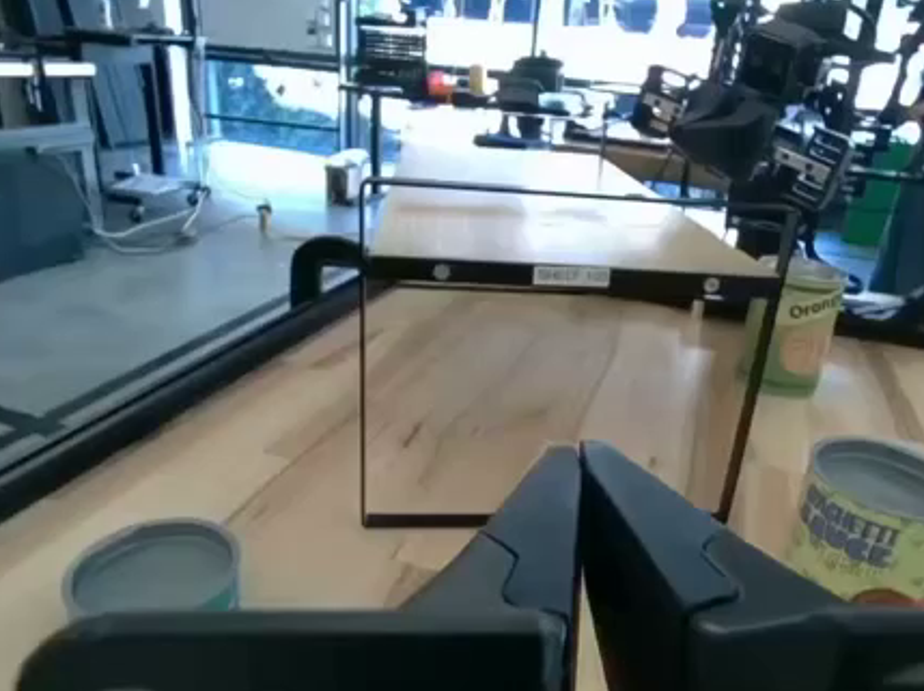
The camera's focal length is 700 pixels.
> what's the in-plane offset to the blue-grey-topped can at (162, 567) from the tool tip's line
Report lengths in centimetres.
15.6 to the left, then 12.8 down
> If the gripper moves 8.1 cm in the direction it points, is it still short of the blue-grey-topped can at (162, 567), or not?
yes
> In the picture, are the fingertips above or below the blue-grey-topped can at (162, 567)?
above
